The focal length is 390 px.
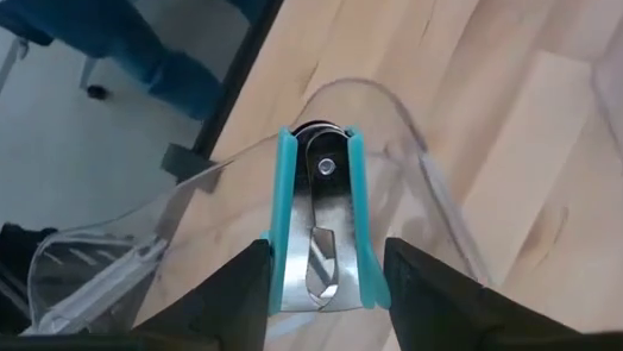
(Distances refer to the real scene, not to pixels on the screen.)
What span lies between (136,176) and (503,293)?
127.5 cm

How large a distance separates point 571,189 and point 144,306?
33.7 cm

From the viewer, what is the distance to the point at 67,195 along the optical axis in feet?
4.493

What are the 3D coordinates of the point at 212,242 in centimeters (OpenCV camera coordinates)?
(-8.3, 5.6, 31.8)

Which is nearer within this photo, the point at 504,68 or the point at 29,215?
the point at 504,68

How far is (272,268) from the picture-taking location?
0.097 m

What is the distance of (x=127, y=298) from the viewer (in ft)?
1.065

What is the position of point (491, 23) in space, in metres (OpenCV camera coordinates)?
(0.125, -0.106, 0.278)

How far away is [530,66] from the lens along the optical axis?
26.5 cm

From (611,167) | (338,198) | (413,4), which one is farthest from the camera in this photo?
(413,4)

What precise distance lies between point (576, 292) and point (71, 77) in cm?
171.8

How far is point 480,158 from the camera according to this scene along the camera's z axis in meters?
0.264

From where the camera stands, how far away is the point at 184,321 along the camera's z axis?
0.059m

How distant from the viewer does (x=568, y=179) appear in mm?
246

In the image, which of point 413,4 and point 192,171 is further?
point 192,171

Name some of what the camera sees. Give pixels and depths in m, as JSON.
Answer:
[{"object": "teal-handled staple remover", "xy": [320, 227], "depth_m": 0.100}]

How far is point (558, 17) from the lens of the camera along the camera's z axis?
265 millimetres

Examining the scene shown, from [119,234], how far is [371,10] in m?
0.296
